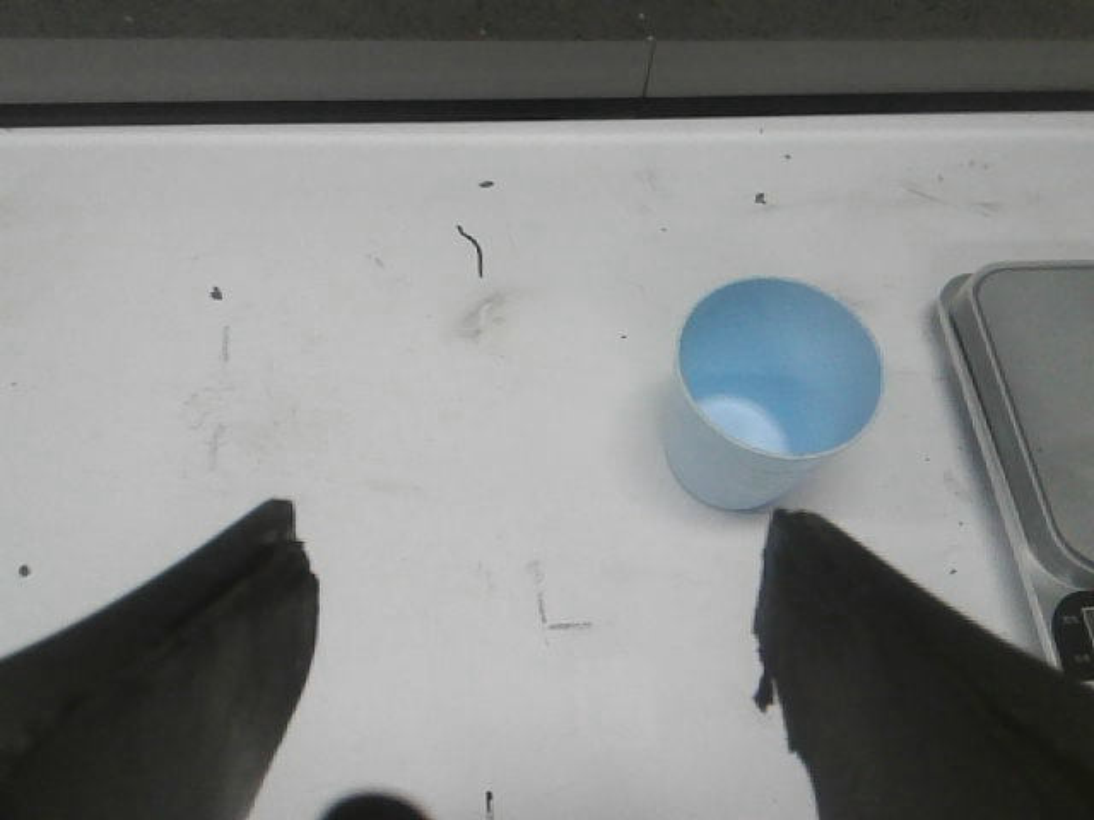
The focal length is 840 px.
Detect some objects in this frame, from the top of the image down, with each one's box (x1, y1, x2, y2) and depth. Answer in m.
1. silver digital kitchen scale: [938, 261, 1094, 680], 0.365 m
2. light blue cup: [665, 278, 882, 509], 0.362 m

